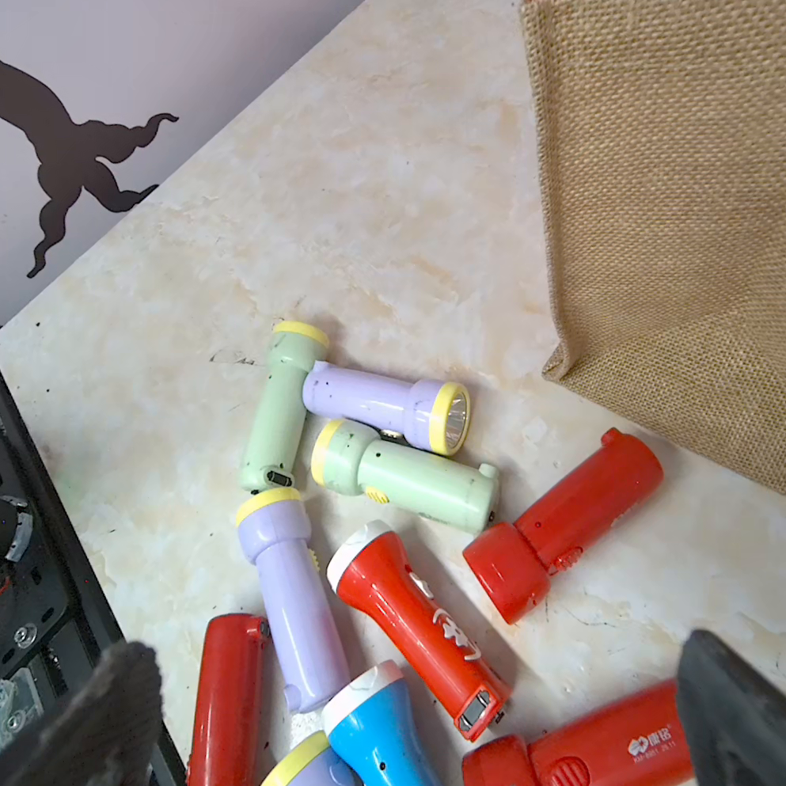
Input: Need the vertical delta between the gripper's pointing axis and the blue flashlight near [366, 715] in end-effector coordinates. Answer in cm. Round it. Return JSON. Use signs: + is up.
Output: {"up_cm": -18}
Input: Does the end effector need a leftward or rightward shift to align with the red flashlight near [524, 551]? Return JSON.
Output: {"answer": "right"}
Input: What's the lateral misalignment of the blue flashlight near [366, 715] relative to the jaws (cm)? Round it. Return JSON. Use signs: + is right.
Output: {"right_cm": -3}
